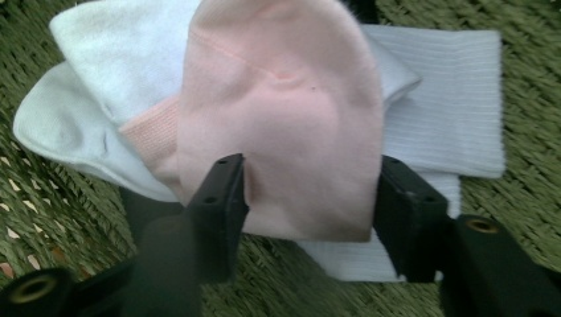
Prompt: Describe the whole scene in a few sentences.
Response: A small pile of pale pink and white socks lies on a green woven surface. The pink one is on top in the middle, with white ones to the left and right. Two black gripper fingers reach in from the bottom of the view.

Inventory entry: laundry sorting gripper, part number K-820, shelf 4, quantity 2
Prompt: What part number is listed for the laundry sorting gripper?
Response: K-820

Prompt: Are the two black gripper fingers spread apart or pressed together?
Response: The gripper fingers are spread apart.

Prompt: Has the pink sock seen at (x=285, y=112) got more than 20 centimeters of space between it and the camera?
Response: no

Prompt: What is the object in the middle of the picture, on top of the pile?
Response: A pale pink sock

